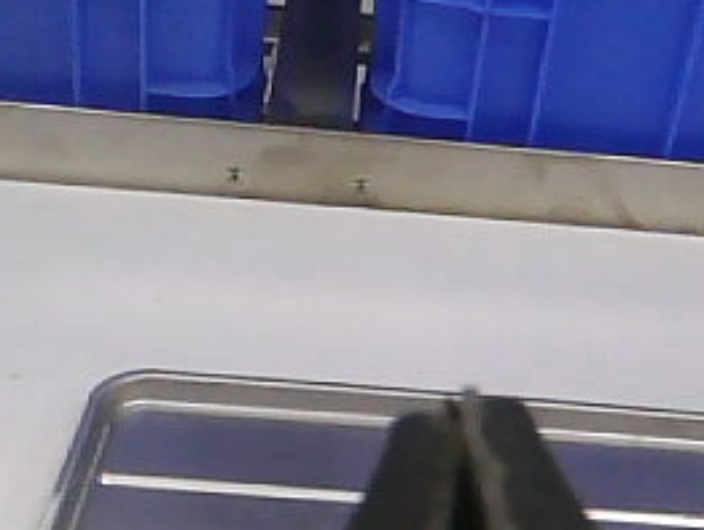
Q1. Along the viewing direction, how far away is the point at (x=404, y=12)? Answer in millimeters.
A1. about 563 millimetres

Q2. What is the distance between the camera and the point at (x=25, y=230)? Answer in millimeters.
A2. about 558 millimetres

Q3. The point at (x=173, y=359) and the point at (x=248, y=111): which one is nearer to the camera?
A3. the point at (x=173, y=359)

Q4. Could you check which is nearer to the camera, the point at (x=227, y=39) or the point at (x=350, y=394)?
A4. the point at (x=350, y=394)

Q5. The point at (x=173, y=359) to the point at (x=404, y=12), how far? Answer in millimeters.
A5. about 183 millimetres

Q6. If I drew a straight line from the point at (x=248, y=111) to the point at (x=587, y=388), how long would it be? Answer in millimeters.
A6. about 210 millimetres

